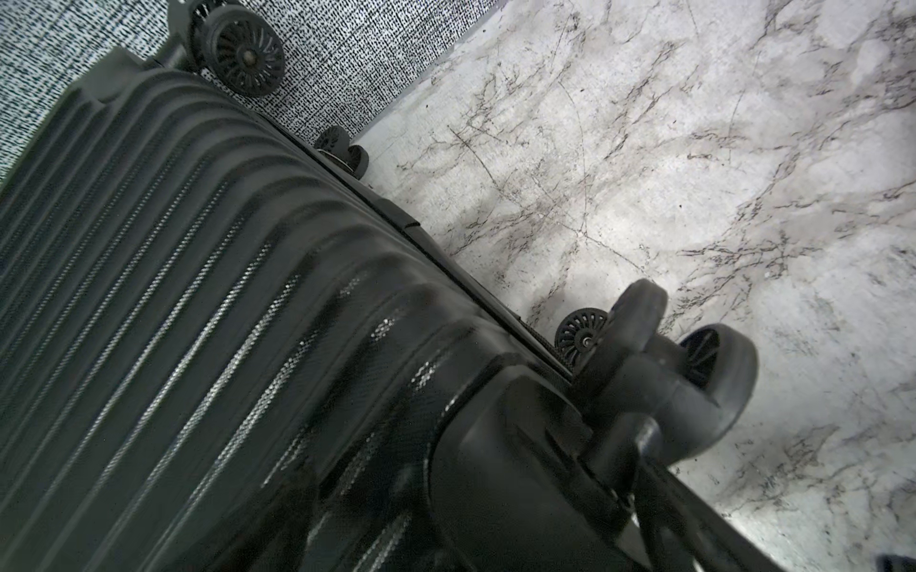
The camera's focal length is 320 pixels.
Operator: How far are you from the caster wheel at column 358, row 161? Measure from the fingertips.
Robot: 33.3cm
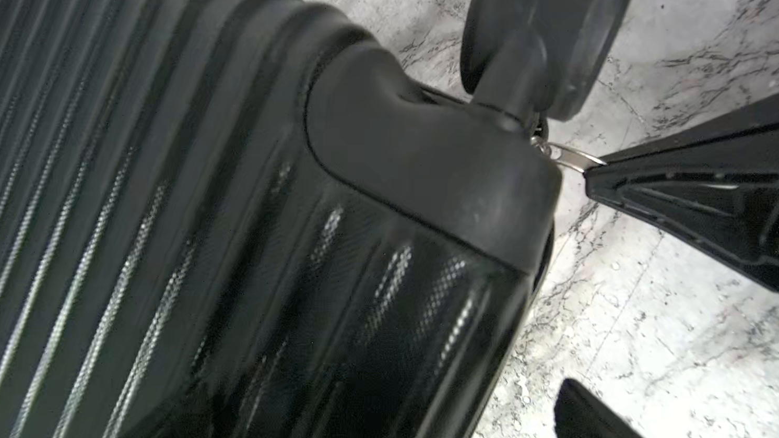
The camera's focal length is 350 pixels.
Operator: How far are you from the wheel at column 502, row 3? Measure from the fingertips.
Robot: 9.9cm
